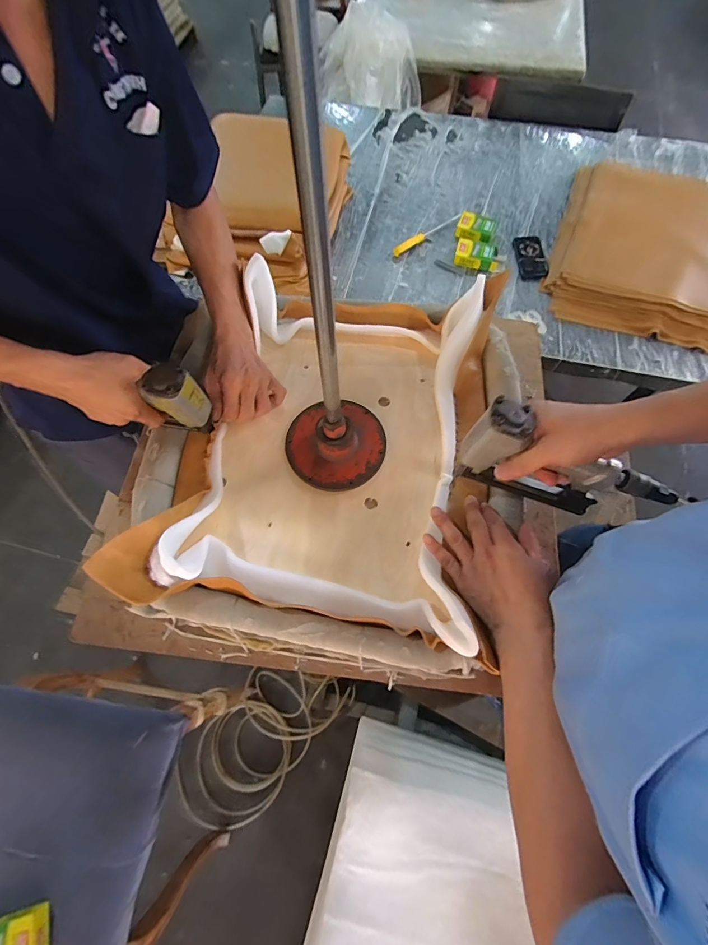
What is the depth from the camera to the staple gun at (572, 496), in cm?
48.4
